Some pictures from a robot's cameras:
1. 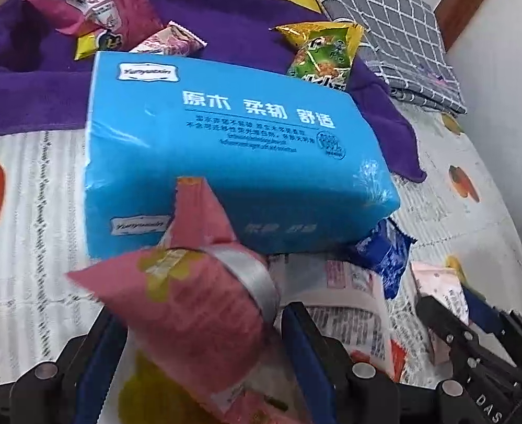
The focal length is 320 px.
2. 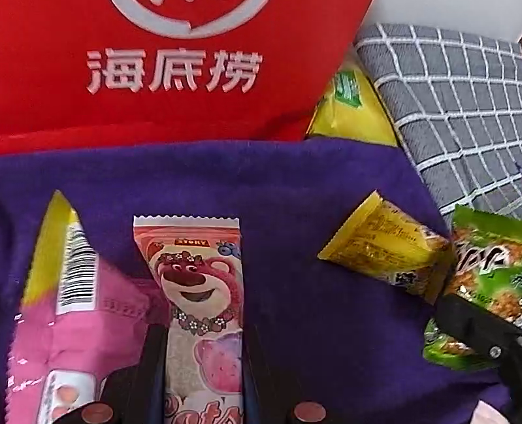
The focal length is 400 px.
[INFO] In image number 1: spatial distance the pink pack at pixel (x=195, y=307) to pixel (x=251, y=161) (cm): 6.4
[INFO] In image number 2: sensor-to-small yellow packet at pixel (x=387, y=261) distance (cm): 24.5
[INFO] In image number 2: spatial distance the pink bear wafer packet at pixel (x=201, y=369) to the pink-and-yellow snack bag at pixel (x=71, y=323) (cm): 5.9
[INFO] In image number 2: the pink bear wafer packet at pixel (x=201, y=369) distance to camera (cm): 9.4
